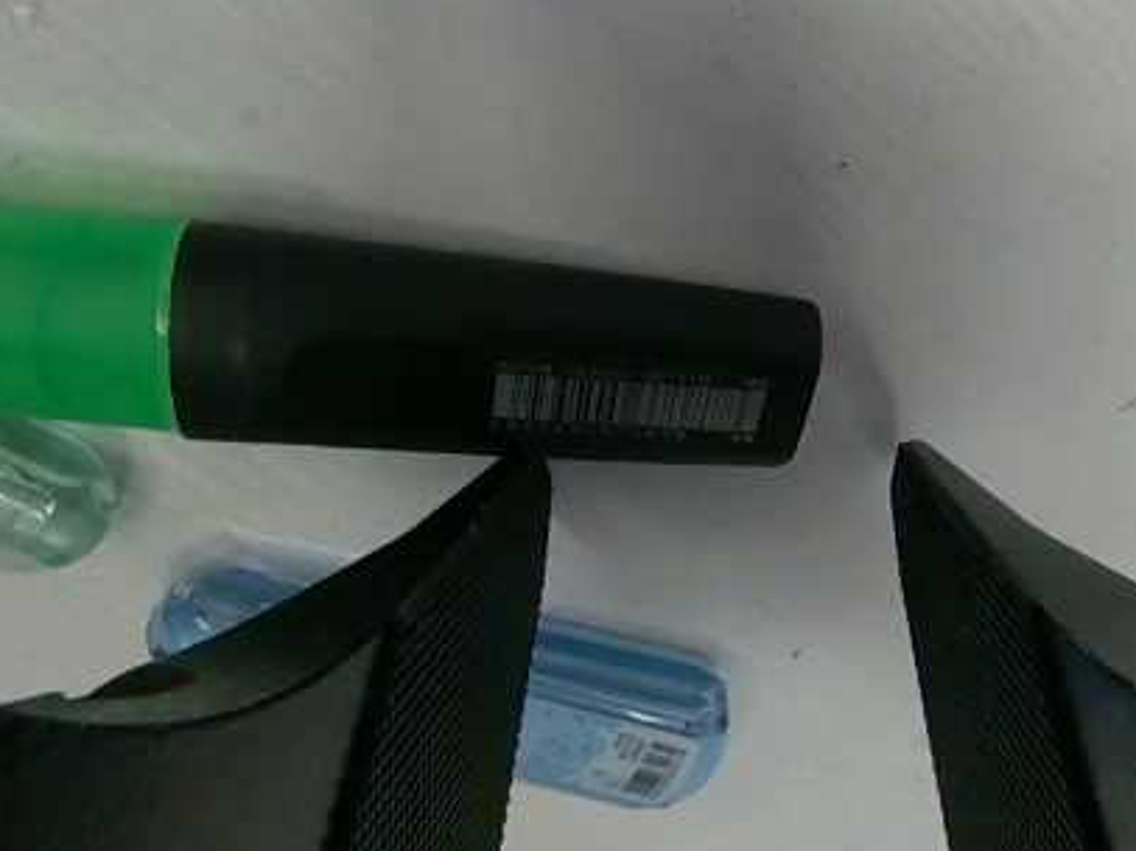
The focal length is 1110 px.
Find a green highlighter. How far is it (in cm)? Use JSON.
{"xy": [208, 328], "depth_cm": 11.7}
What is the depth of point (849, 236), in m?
0.135
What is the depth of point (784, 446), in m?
0.140
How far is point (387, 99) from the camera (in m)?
0.121
